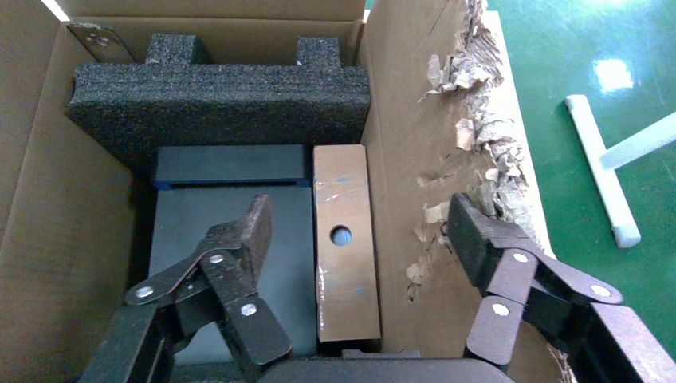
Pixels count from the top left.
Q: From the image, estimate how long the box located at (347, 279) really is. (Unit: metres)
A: 0.180 metres
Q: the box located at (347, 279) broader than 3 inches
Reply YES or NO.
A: NO
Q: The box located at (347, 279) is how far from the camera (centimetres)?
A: 31.3 centimetres
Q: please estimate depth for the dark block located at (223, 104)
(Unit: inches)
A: 12.4 inches
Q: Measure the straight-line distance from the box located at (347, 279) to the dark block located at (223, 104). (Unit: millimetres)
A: 195 millimetres
